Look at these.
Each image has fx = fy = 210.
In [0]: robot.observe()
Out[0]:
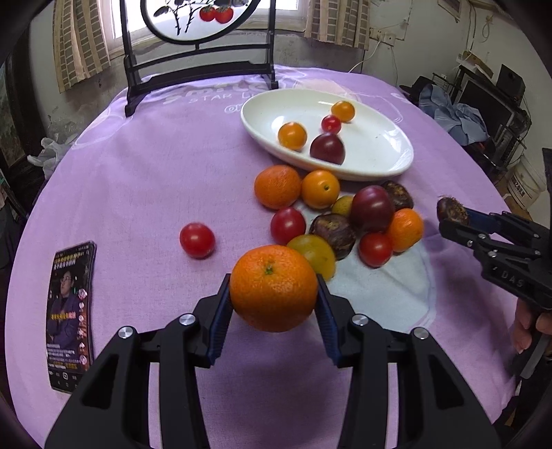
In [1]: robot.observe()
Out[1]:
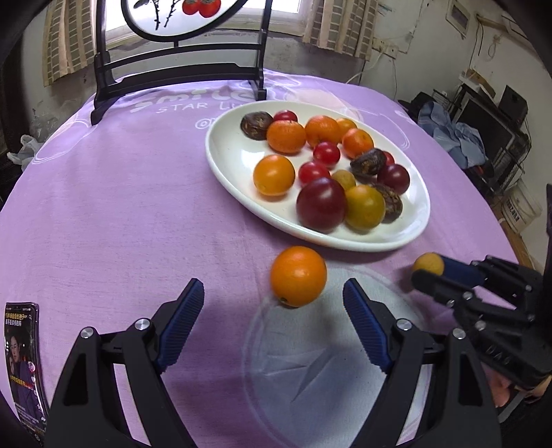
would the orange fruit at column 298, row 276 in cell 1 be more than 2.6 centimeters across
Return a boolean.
true
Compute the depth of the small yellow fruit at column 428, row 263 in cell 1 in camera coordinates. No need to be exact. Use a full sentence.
The depth at the small yellow fruit at column 428, row 263 in cell 1 is 13 centimeters.
